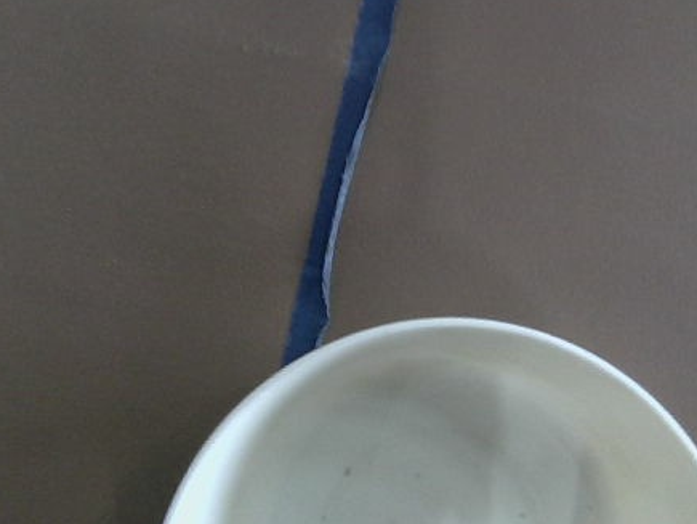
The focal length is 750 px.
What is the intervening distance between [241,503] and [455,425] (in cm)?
5.6

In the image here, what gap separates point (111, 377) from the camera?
203 mm

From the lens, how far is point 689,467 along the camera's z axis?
176mm

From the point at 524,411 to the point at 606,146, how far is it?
0.244 ft

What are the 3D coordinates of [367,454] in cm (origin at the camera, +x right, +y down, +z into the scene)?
(0.5, 4.9, 19.4)

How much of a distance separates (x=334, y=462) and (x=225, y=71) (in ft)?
0.355

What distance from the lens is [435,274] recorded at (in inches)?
7.86

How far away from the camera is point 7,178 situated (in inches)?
8.16

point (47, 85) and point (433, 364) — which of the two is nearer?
point (433, 364)

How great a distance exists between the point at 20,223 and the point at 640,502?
0.177 m

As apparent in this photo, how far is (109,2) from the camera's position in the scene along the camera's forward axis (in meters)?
0.207

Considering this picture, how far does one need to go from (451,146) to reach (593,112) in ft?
0.131

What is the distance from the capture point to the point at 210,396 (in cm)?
20.2

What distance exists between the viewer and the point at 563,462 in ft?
0.618

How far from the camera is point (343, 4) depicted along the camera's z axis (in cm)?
20.3

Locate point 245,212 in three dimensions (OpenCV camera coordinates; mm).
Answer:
(-28, -13, 203)

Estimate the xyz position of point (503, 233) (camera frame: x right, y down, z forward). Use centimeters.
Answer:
(4.2, -0.8, 19.9)

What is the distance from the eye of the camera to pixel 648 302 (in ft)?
0.643

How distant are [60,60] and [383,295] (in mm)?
109
